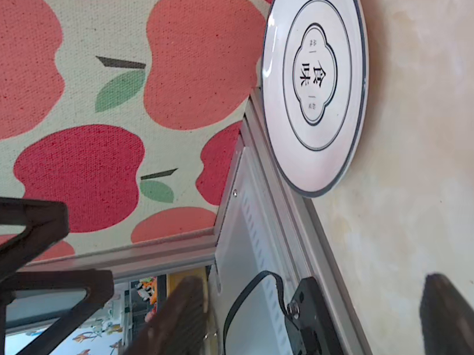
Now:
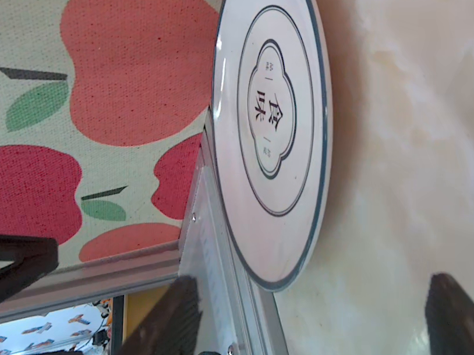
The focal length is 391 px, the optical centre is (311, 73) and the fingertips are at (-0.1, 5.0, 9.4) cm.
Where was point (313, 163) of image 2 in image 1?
[353, 93]
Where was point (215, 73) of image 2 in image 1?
[264, 57]
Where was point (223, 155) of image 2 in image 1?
[272, 115]
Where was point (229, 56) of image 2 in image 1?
[278, 38]
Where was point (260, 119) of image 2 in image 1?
[305, 84]
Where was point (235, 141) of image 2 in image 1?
[282, 104]
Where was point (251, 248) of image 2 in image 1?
[300, 176]
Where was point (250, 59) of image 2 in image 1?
[295, 40]
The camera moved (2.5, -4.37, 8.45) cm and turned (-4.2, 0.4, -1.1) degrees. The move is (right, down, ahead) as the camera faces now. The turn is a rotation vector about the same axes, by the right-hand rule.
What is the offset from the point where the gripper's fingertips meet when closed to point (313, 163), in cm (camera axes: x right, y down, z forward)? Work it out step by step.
Same point in image 1: (353, 93)
Lens distortion: small
Corrected for the turn = (353, 93) rotated by (4.2, -0.4, 1.1) degrees = (350, 65)
Disparity in y = 65 - 163 = -98 px
Pixels from centre = 65 - 73 = -8 px
Depth = (focal length * move down - pixels from centre * move ahead) / disparity = (391 * (-4.37) - (-8) * 8.45) / (-98) = (-1708.67 - (-67.6)) / (-98) = -1641.07 / (-98) = 16.7 cm
Right of the camera: about 0.1 cm
Down from the camera: about 3.6 cm
From the fingertips = (right, down, depth) - fingertips = (0.1, 3.6, 16.7) - (-0.1, 5.0, 9.4) = (0.2, -1.4, 7.3) cm
Between the fingers? no
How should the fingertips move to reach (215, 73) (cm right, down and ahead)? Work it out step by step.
Same point in image 1: (264, 57)
Lens distortion: small
Corrected for the turn = (264, 57) rotated by (4.2, -0.4, 1.1) degrees = (262, 27)
Disparity in x = 262 - 215 = 47 px
Pixels from centre = 262 - 311 = -49 px
Depth = (focal length * move right - pixels from centre * move ahead) / disparity = (391 * 2.5 - (-49) * 8.45) / 47 = (977.5 - (-414.05)) / 47 = 1391.55 / 47 = 29.6 cm
Right of the camera = (x - centre x) * depth / focal length = (215 - 311) * 29.6 / 391 = -7.3 cm
Down from the camera = (y - centre y) * depth / focal length = (73 - 73) * 29.6 / 391 = 0.0 cm
From the fingertips = (right, down, depth) - fingertips = (-7.3, 0.0, 29.6) - (-0.1, 5.0, 9.4) = (-7.2, -5.0, 20.2) cm
Between the fingers? no
